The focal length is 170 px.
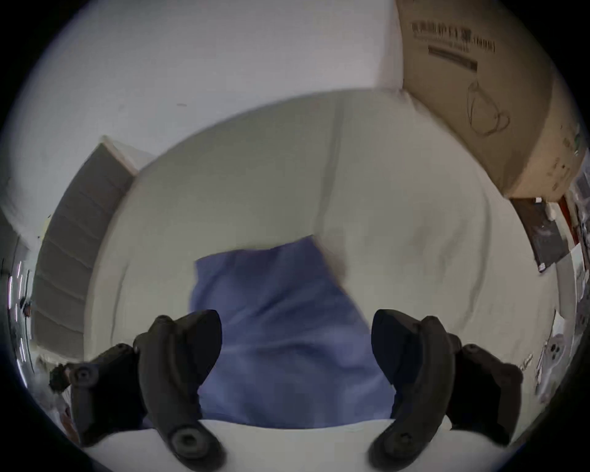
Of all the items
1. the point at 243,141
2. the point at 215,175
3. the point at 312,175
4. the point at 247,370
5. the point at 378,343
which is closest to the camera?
the point at 378,343

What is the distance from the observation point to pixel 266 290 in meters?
0.21

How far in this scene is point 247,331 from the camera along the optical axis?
0.19 meters

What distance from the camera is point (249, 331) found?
7.58 inches

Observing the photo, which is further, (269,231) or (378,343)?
(269,231)

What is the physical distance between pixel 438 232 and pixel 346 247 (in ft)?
0.45

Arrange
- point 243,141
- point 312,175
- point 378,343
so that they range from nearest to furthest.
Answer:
1. point 378,343
2. point 312,175
3. point 243,141

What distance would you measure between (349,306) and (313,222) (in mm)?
124

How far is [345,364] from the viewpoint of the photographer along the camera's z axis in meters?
0.15

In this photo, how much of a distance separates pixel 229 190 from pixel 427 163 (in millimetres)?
396

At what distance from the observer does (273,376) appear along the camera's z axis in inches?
6.30

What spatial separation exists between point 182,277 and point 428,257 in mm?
382

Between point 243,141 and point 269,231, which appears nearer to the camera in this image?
point 269,231

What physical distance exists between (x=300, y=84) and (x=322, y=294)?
73.0 centimetres

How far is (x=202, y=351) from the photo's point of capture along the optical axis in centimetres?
6.9

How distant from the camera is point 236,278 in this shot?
0.22 metres

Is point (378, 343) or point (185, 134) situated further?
point (185, 134)

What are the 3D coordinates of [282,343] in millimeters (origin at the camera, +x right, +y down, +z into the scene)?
(-15, 124, 177)

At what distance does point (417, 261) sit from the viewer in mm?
182

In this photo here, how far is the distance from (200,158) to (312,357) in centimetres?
58.6

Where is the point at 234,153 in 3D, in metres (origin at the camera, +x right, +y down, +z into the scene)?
(-0.160, -0.217, 0.410)

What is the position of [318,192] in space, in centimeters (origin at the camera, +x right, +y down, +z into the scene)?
(3.7, -7.0, 27.1)

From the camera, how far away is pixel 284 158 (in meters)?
0.34
